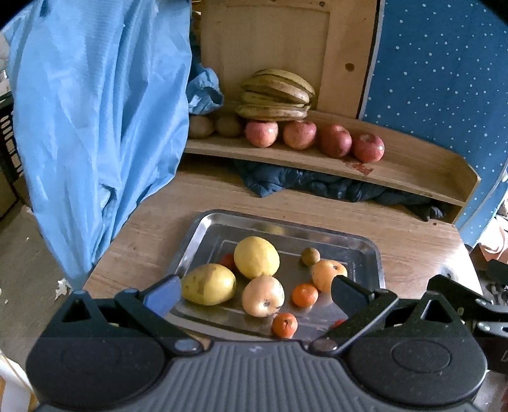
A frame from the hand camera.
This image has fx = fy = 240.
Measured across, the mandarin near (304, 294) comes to 1.3 inches.
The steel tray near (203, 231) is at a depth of 14.6 inches.
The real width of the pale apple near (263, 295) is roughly 2.0 inches.
